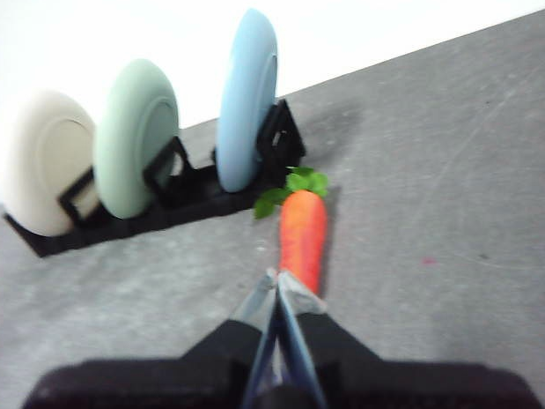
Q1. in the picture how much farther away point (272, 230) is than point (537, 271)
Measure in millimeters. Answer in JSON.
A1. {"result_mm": 157}

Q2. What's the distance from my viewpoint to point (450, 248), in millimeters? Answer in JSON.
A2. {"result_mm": 294}

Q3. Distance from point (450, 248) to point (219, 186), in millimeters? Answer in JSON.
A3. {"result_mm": 317}

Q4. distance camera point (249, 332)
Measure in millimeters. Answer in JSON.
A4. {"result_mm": 90}

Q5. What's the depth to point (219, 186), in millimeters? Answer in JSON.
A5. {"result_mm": 531}

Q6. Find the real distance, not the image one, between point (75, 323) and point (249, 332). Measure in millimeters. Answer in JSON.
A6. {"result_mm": 384}

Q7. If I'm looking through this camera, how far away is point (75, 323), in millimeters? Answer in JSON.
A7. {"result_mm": 408}

